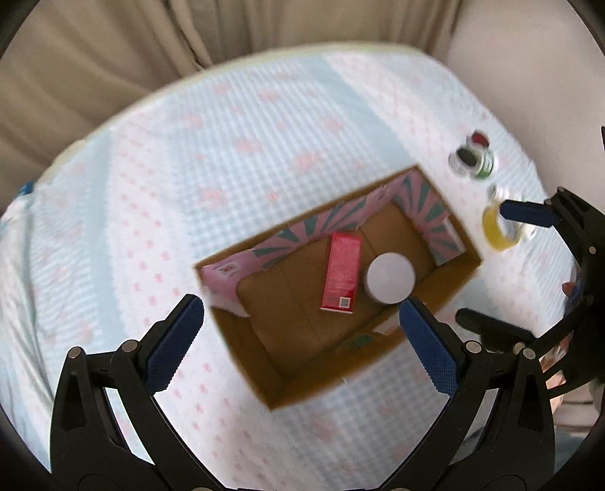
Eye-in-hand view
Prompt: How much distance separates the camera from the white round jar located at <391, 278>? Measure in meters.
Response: 0.28 meters

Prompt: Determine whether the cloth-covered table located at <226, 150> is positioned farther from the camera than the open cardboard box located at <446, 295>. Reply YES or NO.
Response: YES

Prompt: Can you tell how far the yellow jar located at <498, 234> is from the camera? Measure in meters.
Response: 0.32 meters

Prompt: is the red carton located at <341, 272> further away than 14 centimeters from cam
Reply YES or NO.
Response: YES

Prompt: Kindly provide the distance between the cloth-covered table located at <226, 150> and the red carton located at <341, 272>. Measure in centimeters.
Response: 28 centimeters

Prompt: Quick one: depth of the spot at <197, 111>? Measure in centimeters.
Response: 41 centimeters

